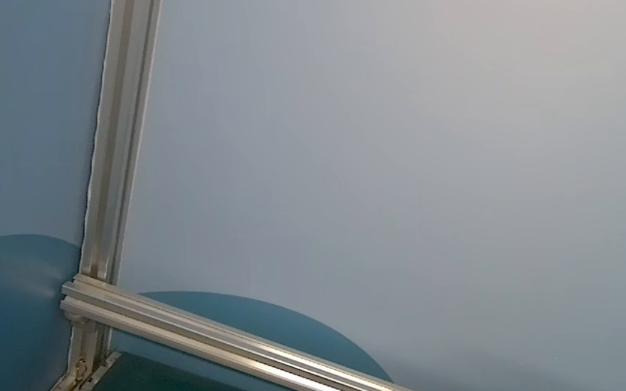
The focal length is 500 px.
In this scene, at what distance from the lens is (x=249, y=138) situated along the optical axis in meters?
0.53

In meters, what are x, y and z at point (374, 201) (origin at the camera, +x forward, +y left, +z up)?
(0.531, -0.067, -0.009)

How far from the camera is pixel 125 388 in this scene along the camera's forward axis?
0.55 m

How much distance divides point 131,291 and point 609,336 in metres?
0.54

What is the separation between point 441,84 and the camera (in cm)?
48.6

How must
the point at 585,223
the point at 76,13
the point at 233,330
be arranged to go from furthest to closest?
the point at 233,330 → the point at 585,223 → the point at 76,13

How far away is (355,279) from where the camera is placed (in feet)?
1.84

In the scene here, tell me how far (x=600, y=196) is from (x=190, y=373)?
1.597ft

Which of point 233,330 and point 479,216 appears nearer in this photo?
point 479,216

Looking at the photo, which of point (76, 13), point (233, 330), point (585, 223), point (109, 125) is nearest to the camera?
point (76, 13)

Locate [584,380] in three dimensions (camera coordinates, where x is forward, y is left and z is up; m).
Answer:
(0.551, -0.319, -0.204)

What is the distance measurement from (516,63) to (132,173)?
0.41m

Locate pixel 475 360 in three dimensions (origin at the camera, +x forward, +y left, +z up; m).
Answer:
(0.567, -0.193, -0.183)

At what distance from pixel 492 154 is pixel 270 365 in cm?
31.9

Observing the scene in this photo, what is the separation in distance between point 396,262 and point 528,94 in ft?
0.69

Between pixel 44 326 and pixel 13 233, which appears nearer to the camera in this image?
pixel 13 233

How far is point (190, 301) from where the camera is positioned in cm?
60.3

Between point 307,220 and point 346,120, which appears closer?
point 346,120

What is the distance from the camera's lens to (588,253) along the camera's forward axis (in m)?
0.51

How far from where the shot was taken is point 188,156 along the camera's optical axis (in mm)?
550

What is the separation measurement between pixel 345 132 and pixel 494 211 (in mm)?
174

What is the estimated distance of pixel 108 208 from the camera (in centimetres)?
56.7

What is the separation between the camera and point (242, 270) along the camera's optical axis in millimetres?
581
